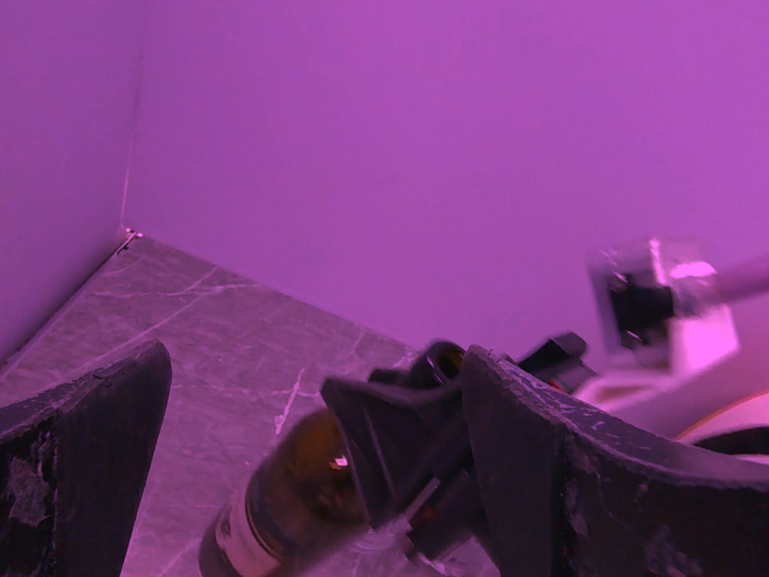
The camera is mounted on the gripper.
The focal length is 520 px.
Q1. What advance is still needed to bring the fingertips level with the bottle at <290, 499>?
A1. approx. 12 mm

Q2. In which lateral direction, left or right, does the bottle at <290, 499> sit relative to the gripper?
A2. left

